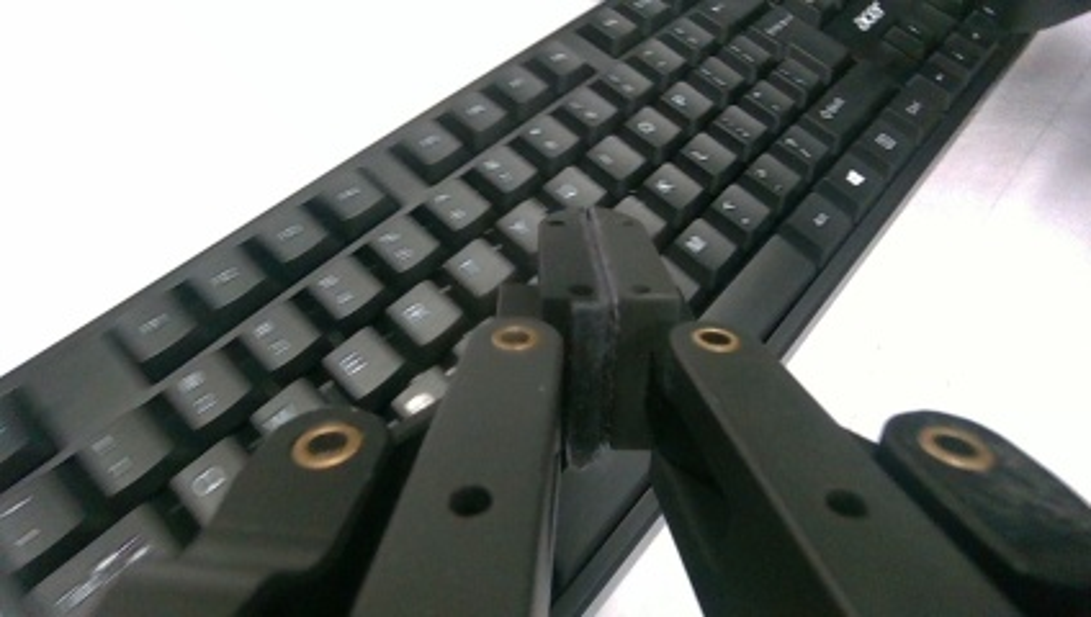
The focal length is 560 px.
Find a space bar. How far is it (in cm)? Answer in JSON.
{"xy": [762, 291], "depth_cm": 15.4}
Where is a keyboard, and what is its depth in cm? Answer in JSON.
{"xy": [744, 122], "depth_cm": 18.1}
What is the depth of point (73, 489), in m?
0.11
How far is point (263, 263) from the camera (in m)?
0.14
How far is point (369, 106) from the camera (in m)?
0.20
